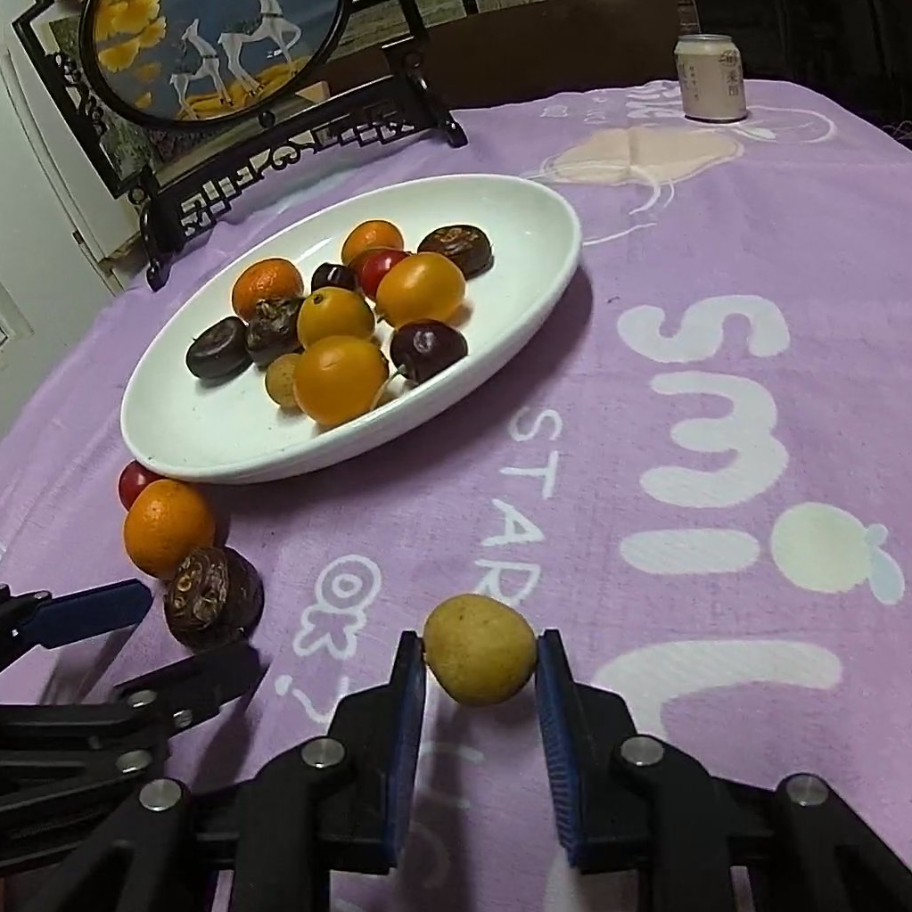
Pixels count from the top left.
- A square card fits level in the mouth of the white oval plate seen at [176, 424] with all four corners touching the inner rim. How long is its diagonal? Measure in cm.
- 24.7 cm
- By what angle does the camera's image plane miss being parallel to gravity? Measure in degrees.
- 43 deg
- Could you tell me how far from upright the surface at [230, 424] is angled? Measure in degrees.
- 86 deg
